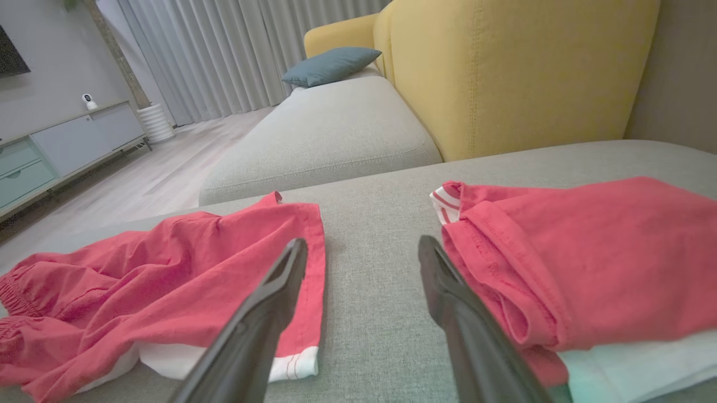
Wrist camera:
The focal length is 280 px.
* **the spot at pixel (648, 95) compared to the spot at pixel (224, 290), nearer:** The spot at pixel (224, 290)
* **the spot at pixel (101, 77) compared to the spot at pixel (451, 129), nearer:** The spot at pixel (451, 129)
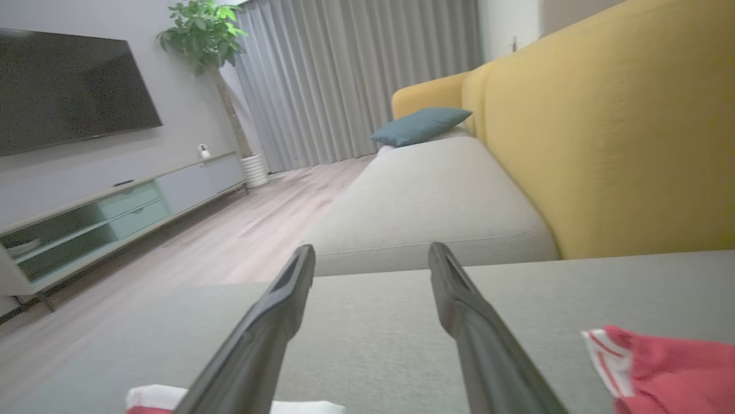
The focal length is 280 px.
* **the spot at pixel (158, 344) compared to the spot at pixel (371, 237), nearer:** The spot at pixel (158, 344)
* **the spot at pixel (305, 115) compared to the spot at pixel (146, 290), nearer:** The spot at pixel (146, 290)
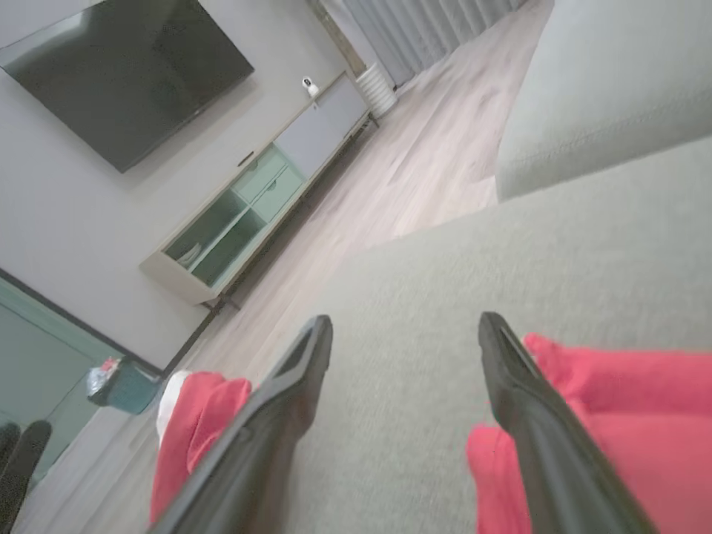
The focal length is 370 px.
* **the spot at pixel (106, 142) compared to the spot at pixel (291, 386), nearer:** The spot at pixel (291, 386)
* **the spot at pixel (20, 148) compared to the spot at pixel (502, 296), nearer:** The spot at pixel (502, 296)
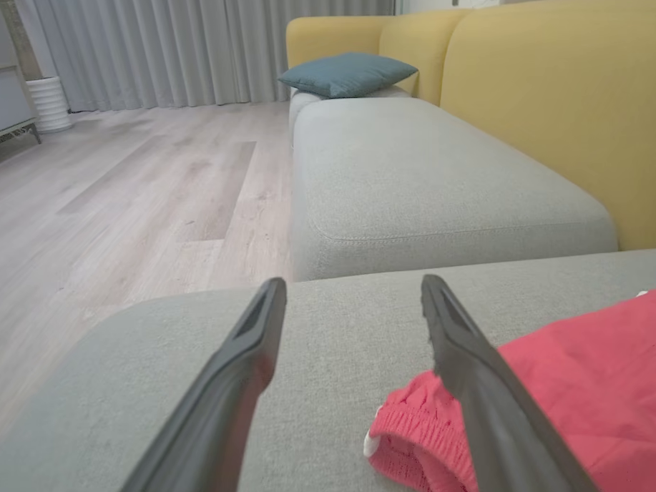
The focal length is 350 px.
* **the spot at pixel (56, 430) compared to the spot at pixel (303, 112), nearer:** The spot at pixel (56, 430)
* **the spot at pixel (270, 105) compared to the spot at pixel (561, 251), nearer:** The spot at pixel (561, 251)
